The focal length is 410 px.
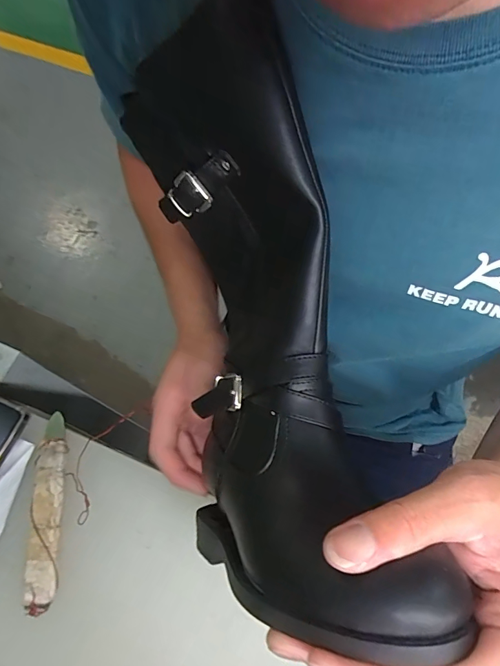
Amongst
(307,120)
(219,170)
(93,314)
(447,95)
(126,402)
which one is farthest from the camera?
(93,314)

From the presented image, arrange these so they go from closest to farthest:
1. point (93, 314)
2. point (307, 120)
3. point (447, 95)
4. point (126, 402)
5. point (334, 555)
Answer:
point (334, 555)
point (447, 95)
point (307, 120)
point (126, 402)
point (93, 314)

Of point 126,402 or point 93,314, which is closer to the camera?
point 126,402

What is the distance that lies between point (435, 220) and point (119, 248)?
4.747 feet

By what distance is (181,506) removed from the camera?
1.221ft

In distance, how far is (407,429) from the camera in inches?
18.99

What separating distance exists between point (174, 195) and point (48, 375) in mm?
378

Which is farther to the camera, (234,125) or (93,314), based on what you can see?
(93,314)

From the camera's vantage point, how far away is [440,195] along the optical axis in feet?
0.70

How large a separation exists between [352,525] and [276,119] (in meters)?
0.19

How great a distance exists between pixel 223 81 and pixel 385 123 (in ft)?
0.26

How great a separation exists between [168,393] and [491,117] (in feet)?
0.91

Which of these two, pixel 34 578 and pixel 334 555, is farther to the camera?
pixel 34 578

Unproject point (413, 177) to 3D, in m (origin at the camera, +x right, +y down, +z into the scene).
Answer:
(0.084, -0.077, 0.212)

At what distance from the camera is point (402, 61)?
0.589ft

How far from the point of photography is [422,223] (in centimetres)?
22.8

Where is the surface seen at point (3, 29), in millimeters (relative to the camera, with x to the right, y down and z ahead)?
(-1199, -1473, 2311)

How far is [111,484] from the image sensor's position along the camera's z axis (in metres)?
0.37

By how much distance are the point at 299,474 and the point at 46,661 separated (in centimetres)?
30.3

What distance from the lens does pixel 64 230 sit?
1.49 metres

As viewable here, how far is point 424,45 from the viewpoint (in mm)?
173

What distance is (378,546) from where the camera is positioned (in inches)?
5.85

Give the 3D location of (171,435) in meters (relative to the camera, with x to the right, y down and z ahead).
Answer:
(-0.063, 0.086, 0.332)
